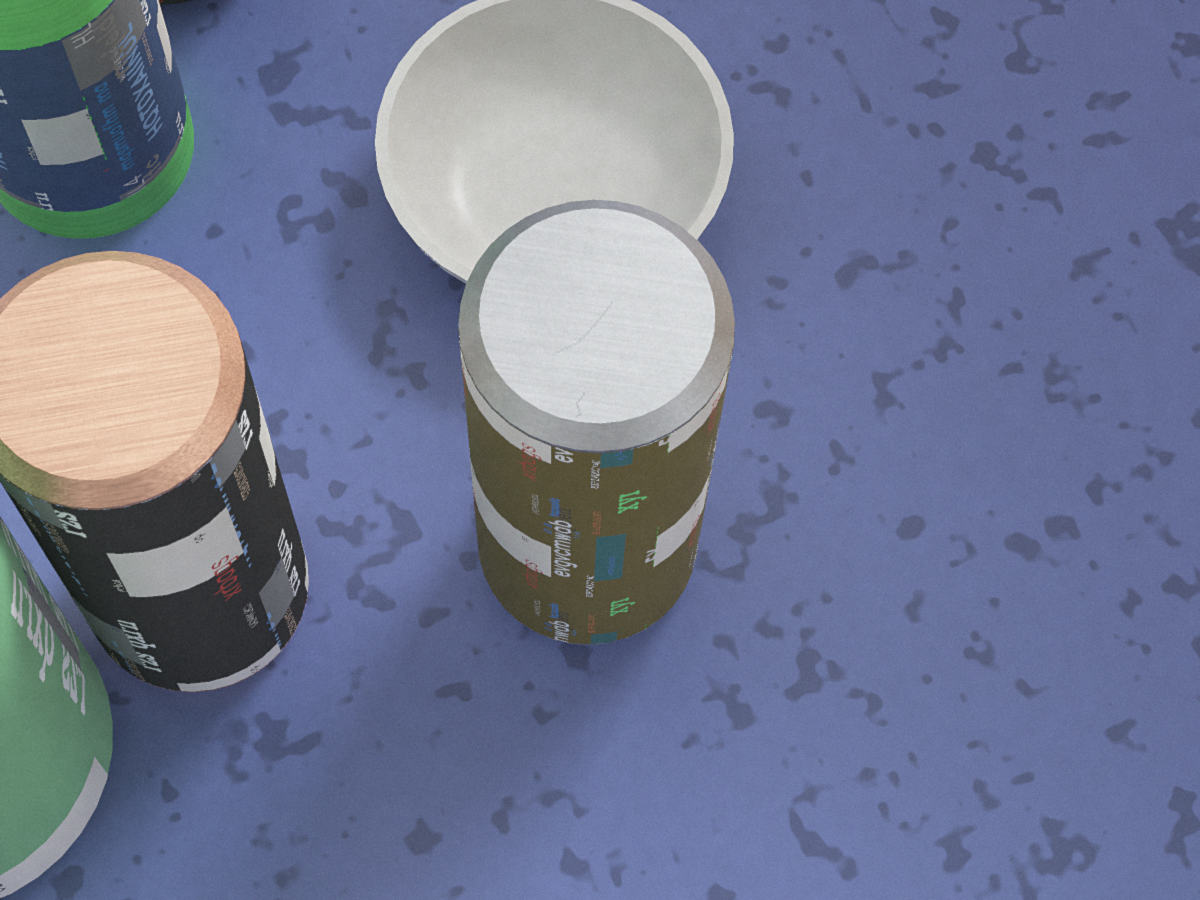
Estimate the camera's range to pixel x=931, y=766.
~0.551 m
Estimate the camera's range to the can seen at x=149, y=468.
~0.432 m
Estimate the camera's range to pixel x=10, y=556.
~0.446 m
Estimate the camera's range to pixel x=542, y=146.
~0.605 m
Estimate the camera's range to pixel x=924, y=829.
~0.546 m
